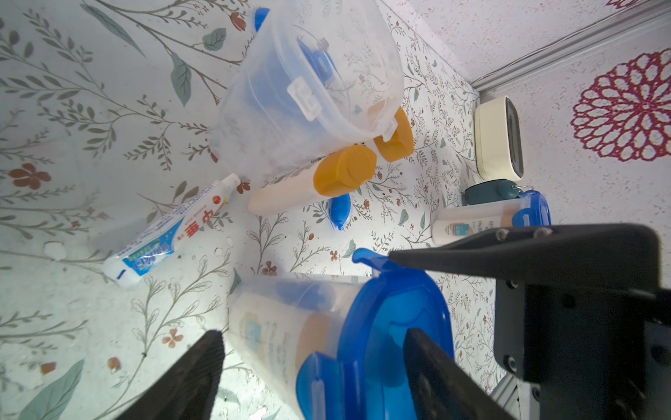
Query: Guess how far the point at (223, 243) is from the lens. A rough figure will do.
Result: About 20 centimeters
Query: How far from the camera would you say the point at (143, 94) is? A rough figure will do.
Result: About 17 centimeters
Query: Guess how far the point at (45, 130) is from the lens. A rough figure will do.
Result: About 14 centimeters
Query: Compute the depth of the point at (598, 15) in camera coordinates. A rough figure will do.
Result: About 51 centimeters
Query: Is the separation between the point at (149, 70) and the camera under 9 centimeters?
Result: No
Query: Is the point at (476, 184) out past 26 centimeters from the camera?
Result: Yes
